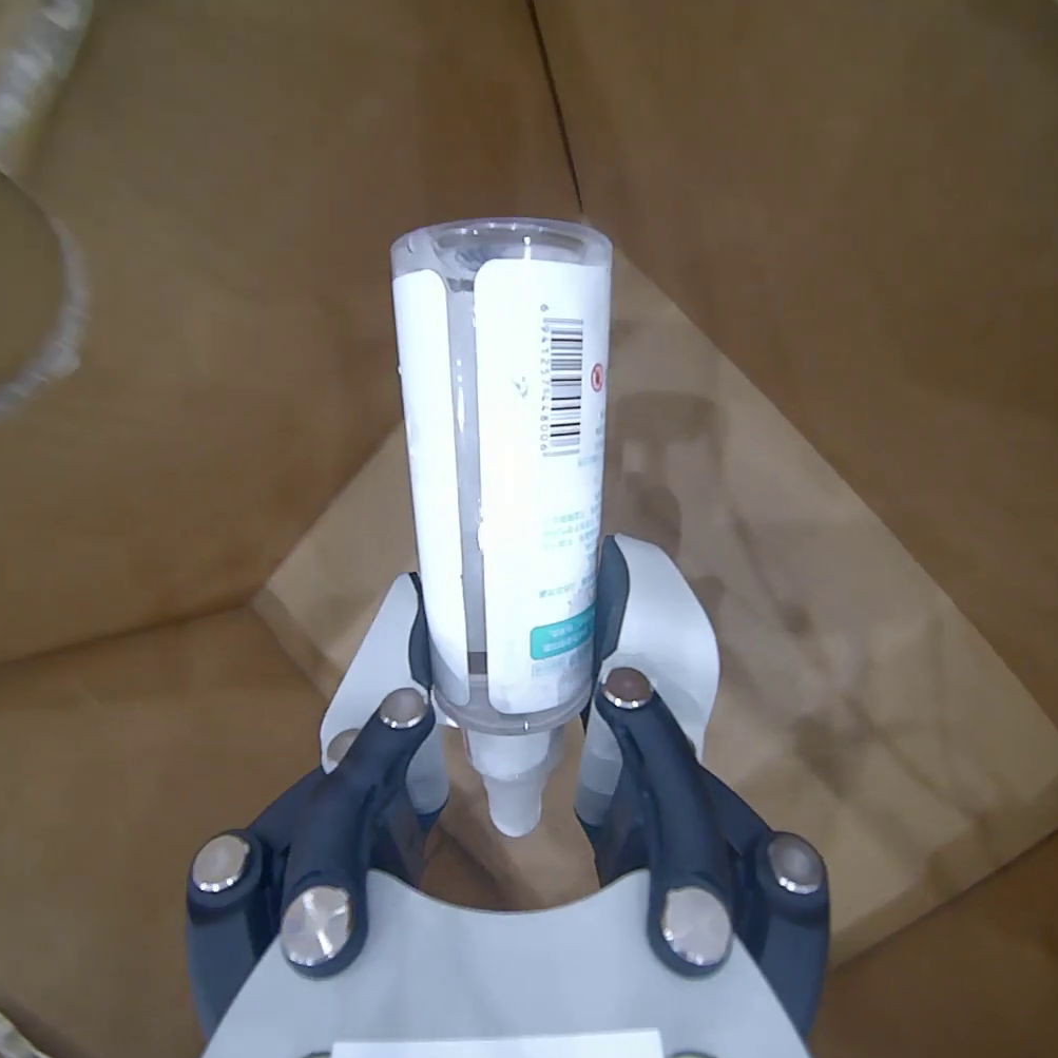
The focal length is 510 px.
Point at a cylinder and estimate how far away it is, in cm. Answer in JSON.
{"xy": [498, 305], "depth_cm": 7.7}
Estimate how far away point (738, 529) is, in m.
0.190
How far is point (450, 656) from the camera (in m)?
0.102
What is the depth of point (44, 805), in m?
0.134
